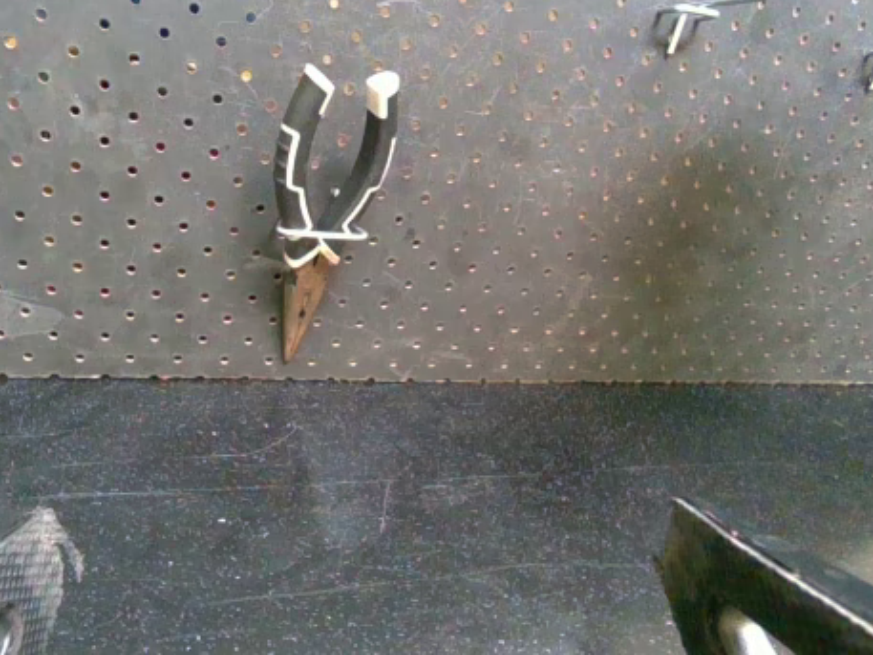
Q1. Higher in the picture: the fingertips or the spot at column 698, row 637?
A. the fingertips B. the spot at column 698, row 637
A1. A

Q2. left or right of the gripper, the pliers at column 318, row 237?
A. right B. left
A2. B

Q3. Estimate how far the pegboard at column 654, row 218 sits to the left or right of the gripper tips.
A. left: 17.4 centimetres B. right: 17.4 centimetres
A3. B

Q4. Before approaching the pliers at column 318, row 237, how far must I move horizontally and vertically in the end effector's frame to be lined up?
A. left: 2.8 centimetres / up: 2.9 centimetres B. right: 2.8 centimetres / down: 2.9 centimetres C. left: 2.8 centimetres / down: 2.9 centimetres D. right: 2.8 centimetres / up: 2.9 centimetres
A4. C

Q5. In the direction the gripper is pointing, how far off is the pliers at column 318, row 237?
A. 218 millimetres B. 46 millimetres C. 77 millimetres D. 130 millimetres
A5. A

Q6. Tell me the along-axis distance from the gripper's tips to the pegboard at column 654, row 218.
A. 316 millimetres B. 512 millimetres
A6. A

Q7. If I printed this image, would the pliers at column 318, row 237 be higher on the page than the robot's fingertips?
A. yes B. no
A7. A

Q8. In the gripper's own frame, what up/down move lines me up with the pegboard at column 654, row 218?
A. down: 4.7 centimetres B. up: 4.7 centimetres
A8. A

